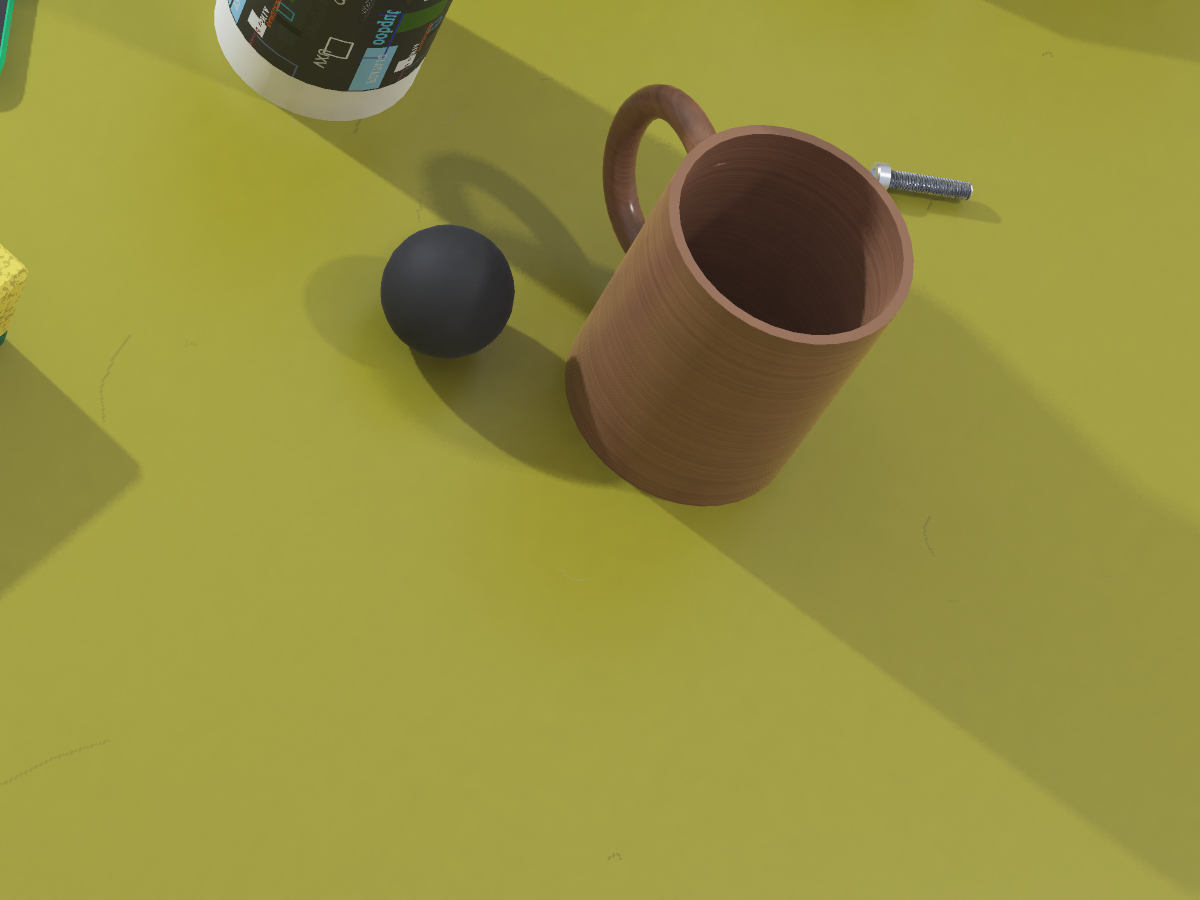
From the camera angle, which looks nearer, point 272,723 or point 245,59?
point 272,723

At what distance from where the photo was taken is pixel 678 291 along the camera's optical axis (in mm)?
936

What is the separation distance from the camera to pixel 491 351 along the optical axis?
100.4cm

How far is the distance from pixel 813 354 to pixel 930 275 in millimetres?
151

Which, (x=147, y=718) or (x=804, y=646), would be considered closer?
(x=147, y=718)

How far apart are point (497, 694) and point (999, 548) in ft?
0.57

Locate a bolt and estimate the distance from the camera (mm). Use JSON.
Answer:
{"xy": [920, 182], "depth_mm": 1085}

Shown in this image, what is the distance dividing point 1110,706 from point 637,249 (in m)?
0.20

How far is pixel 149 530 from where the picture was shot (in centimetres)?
93.5

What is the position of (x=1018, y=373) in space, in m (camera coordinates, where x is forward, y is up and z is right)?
(1.067, 0.024, 0.129)

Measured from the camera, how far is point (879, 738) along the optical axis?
3.214 ft

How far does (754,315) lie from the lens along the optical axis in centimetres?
102.8

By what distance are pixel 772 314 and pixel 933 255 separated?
81 millimetres

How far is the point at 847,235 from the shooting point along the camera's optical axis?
983mm

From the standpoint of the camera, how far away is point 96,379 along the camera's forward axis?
3.131ft

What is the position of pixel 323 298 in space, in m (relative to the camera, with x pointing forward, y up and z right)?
(0.994, 0.044, -0.080)

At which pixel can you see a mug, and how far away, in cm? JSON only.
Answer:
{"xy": [699, 357], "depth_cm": 94.4}

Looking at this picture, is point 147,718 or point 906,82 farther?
point 906,82

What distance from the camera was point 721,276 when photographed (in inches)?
40.21
